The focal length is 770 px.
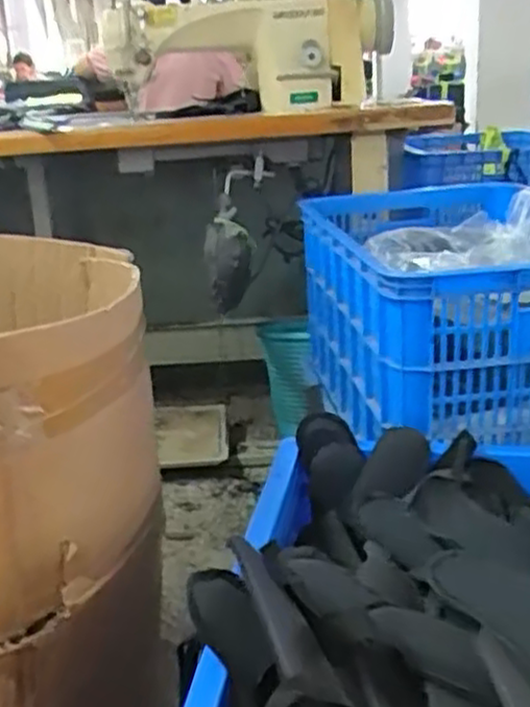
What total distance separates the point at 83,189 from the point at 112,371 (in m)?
0.963

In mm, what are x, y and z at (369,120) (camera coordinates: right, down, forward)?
(186, -412, 1339)

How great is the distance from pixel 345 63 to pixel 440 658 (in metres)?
1.218

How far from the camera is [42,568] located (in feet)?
2.264

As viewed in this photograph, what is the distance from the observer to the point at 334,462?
857 mm

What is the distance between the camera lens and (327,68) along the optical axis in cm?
144.3

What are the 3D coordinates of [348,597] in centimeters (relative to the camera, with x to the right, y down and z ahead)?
(6.8, 20.0, 65.1)

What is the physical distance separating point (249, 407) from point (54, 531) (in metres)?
1.180

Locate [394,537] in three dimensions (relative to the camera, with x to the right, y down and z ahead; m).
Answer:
(0.126, 0.178, 0.770)

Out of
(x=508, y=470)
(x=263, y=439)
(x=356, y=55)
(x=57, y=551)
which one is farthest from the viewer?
(x=263, y=439)

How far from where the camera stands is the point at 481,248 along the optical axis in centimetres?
107.7

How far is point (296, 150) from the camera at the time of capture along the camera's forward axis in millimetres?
1472

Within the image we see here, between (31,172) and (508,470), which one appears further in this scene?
(31,172)

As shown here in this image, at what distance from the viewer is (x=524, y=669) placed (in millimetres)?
594

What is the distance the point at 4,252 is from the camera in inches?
41.59

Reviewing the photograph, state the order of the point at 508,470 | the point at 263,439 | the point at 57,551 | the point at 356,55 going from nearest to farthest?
the point at 57,551 < the point at 508,470 < the point at 356,55 < the point at 263,439

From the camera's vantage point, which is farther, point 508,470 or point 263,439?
point 263,439

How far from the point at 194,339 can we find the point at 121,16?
75.4cm

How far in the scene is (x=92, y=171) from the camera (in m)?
1.564

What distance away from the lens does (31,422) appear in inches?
25.69

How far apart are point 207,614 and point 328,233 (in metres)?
0.668

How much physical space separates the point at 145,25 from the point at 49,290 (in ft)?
2.167

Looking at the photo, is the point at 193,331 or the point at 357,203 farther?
the point at 193,331
